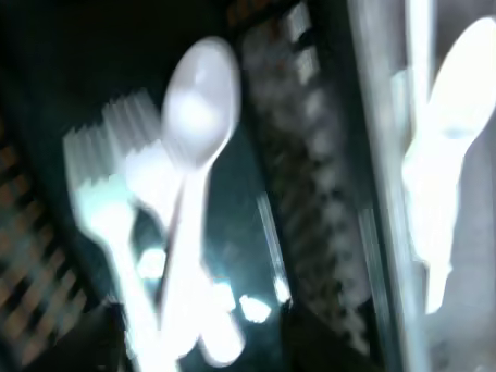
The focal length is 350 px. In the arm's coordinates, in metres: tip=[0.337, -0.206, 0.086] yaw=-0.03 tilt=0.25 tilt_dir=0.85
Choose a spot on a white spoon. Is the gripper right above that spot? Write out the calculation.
White spoon: at (470, 81)
Where the gripper would land: (169, 217)
Error right in the image ≈ 0.143 m
Error up in the image ≈ 0.068 m
Image right, in the arm's axes = (cos(yaw), sin(yaw)) = (cos(-0.03), sin(-0.03)) = (1.000, -0.030)
Image up, in the arm's axes = (-sin(yaw), cos(yaw)) = (0.030, 1.000)
Move = error right × image right + error up × image up = 0.143 × (1.000, -0.030) + 0.068 × (0.030, 1.000) = (0.145, 0.064) m
Goal = tip + move = (0.337, -0.206) + (0.145, 0.064) = (0.482, -0.142) m
Length of the move = √(0.145² + 0.064²) = 0.158 m
Lined up (within 0.02 m)? 0.158 ≥ 0.02, so no
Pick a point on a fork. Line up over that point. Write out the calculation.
Fork: at (104, 213)
Where the gripper would land: (169, 217)
Error right in the image ≈ -0.032 m
Error up in the image ≈ 0.003 m
Image right, in the arm's axes = (cos(yaw), sin(yaw)) = (cos(-0.03), sin(-0.03)) = (1.000, -0.030)
Image up, in the arm's axes = (-sin(yaw), cos(yaw)) = (0.030, 1.000)
Move = error right × image right + error up × image up = -0.032 × (1.000, -0.030) + 0.003 × (0.030, 1.000) = (-0.032, 0.004) m
Goal = tip + move = (0.337, -0.206) + (-0.032, 0.004) = (0.305, -0.202) m
Length of the move = √((-0.032)² + 0.004²) = 0.032 m
Lined up already (within 0.02 m)? 0.032 ≥ 0.02, so no
